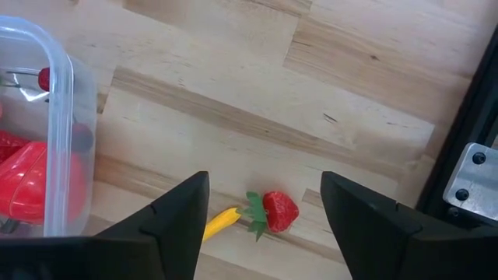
Prompt: Is the gripper's aim off the strawberry at pixel column 278, row 210 by no more than 48mm? Answer yes or no.
Response: No.

Prompt: Which way should you move, and how far in each direction, so you point directly at the tupperware at pixel column 59, row 124? Answer in a sentence.
Response: Translate 119mm to the left and 13mm up.

Prompt: I need the approach-axis distance from the fingertips to the tupperware at pixel column 59, row 124. Tell me briefly.
Response: 42mm along the approach axis.

